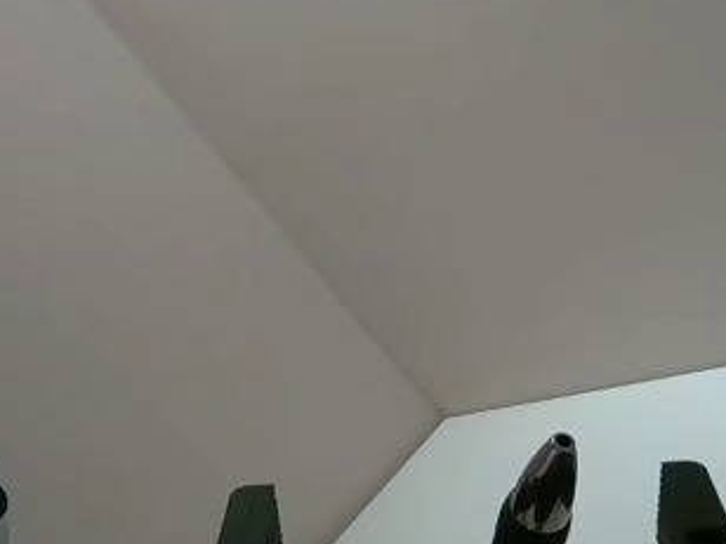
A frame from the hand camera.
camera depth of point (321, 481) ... 0.876 m
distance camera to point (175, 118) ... 0.872 m
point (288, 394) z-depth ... 0.876 m
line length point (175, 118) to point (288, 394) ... 0.276 m
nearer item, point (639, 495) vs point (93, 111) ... point (639, 495)
